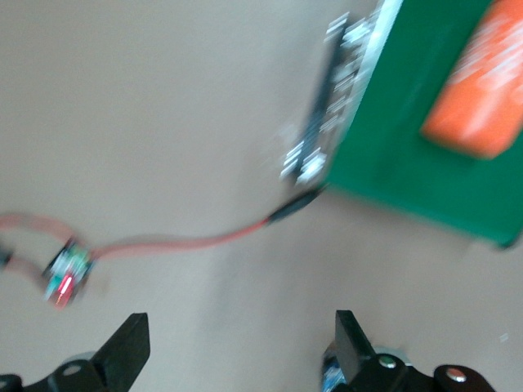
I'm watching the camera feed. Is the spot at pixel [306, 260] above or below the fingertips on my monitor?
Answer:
Above
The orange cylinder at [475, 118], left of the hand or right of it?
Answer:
Right
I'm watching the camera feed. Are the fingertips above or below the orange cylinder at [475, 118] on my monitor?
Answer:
Below
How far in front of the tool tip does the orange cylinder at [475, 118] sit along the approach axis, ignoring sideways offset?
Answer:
4.2 cm
